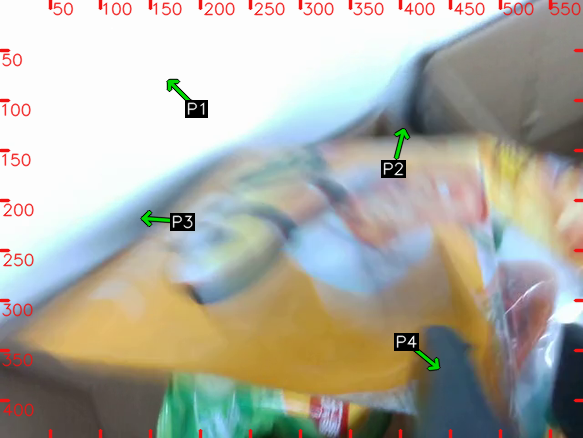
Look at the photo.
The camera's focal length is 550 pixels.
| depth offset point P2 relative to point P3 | 2.1 inches |
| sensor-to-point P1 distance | 10.8 inches |
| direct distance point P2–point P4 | 13.1 inches |
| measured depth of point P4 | 3.6 inches |
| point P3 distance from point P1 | 4.2 inches |
